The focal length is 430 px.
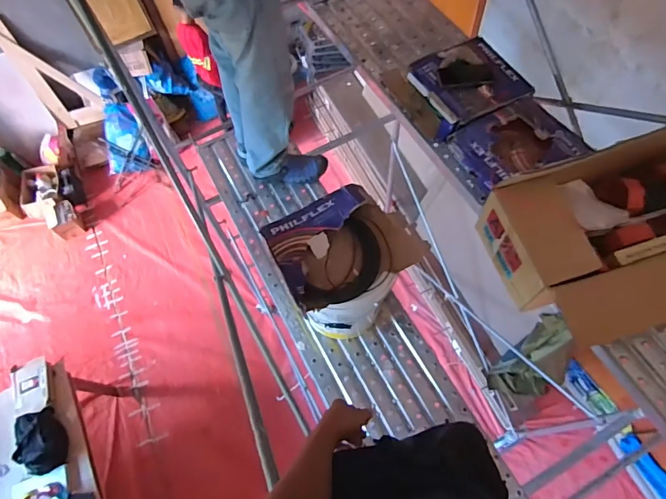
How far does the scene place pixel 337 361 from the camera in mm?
1410

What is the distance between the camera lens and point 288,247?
1.109 m

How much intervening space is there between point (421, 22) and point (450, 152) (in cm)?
57.2

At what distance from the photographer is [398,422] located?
1.319 m

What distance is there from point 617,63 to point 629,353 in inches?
60.75

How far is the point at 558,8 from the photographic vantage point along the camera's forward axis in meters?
2.143

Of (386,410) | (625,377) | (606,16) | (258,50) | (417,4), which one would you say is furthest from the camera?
(606,16)

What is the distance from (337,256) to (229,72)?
715 mm

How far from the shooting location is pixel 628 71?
1.857 meters

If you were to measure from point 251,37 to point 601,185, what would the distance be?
963 millimetres

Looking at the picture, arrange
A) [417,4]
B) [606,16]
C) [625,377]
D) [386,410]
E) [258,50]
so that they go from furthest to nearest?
1. [606,16]
2. [417,4]
3. [386,410]
4. [258,50]
5. [625,377]

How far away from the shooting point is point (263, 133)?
1.432 metres

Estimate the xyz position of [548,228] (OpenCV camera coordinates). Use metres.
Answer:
(0.447, -0.042, 0.890)

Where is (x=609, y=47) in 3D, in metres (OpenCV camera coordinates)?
(1.245, -0.908, 1.927)

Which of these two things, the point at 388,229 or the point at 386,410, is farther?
the point at 386,410

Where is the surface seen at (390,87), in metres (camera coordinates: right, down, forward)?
(0.177, -0.505, 1.347)

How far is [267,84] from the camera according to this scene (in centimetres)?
125.2

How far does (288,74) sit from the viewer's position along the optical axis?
132.7 cm

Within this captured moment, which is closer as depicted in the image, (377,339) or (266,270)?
(377,339)

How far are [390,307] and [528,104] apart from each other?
756mm

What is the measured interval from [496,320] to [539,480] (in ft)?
3.611

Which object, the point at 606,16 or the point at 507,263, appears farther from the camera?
the point at 606,16

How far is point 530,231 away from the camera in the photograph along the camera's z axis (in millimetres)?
894
